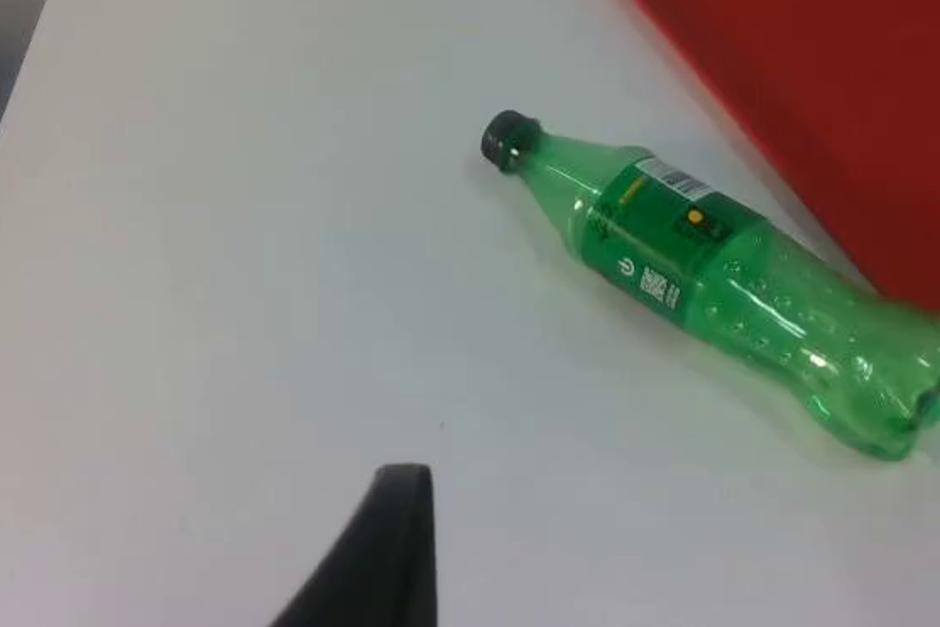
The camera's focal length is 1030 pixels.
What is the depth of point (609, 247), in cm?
45.7
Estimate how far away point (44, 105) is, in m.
0.621
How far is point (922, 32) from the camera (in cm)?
57.0
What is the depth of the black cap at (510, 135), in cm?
52.4
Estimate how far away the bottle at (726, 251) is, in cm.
44.3
